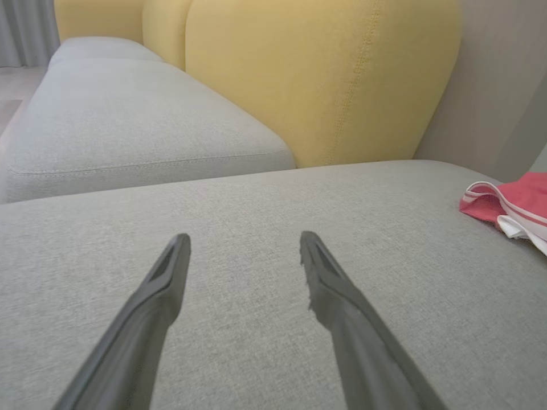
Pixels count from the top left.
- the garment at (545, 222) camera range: 310 mm
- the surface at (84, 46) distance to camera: 1482 mm
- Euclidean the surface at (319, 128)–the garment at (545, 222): 408 mm
